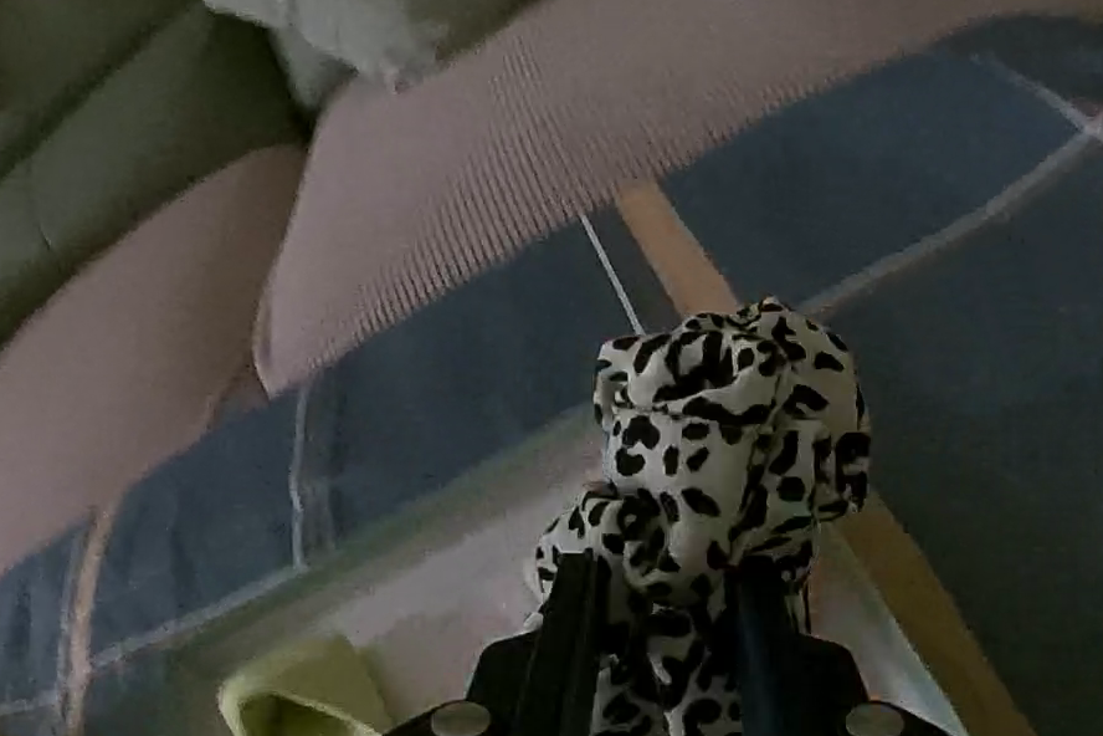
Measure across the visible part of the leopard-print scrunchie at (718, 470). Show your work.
Real size ≈ 4.1 cm
Edge pixels: (571, 503), (808, 579)
Size in the image = √((808 − 571)² + (579 − 503)²) = 249 px
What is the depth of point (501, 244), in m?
0.455
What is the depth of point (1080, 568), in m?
0.207
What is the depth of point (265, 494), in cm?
37.1
